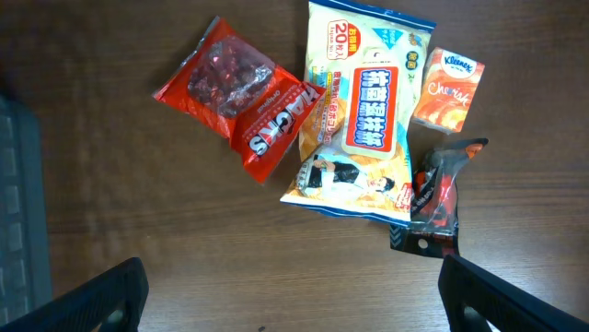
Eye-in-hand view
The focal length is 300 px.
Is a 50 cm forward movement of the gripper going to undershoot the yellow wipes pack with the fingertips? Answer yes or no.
No.
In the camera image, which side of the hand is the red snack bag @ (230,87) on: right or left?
Left.
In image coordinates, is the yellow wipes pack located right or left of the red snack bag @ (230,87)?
Right.
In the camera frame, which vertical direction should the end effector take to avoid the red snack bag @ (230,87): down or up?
Down.
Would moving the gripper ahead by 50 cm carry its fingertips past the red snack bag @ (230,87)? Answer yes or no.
Yes.
